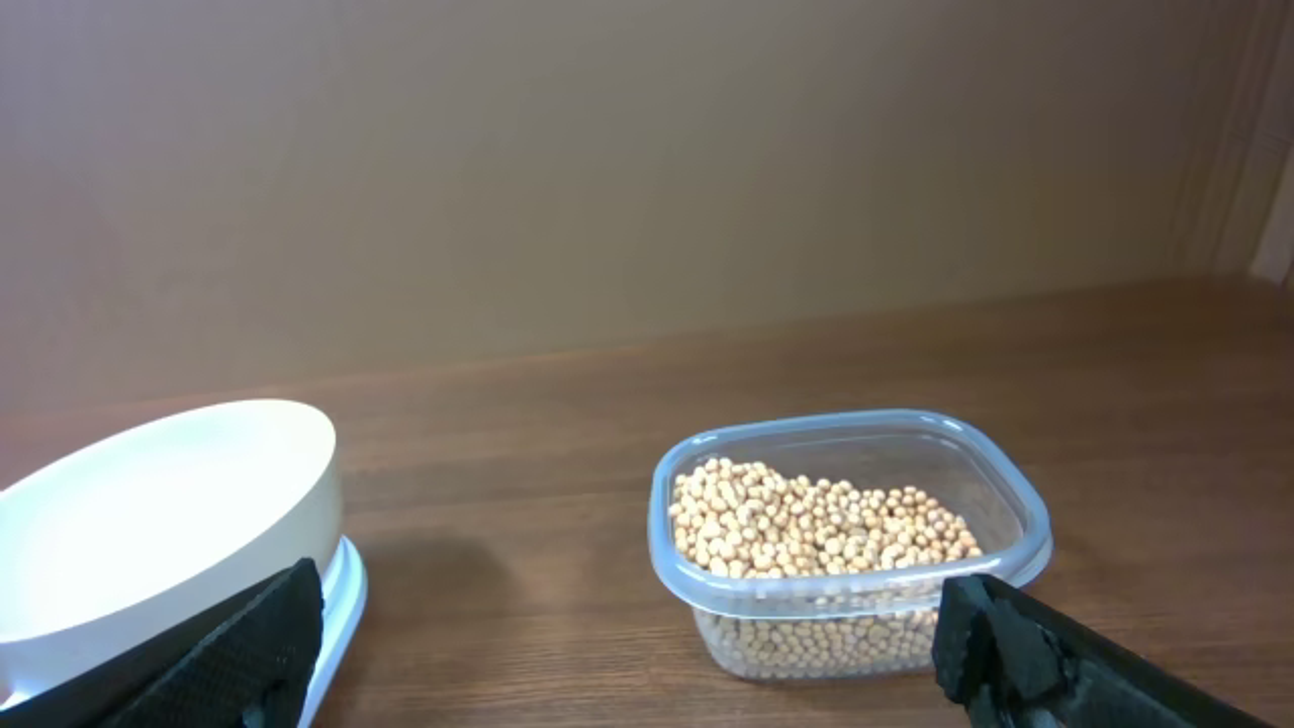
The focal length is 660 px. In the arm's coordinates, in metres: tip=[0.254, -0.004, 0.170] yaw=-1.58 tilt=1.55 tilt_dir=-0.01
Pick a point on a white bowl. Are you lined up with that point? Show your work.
White bowl: at (195, 502)
Going straight down, the gripper lands: below the image
Error right in the image ≈ -0.271 m
Error up in the image ≈ 0.226 m
Image right, in the arm's axes = (cos(yaw), sin(yaw)) = (cos(-1.58), sin(-1.58)) = (-0.009, -1.000)
Image up, in the arm's axes = (-sin(yaw), cos(yaw)) = (1.000, -0.009)
Move = error right × image right + error up × image up = -0.271 × (-0.009, -1.000) + 0.226 × (1.000, -0.009) = (0.228, 0.269) m
New position = tip + move = (0.254, -0.004) + (0.228, 0.269) = (0.482, 0.265) m
Length of the move = √(0.228² + 0.269²) = 0.353 m
Lined up (within 0.02 m)? 0.353 ≥ 0.02, so no
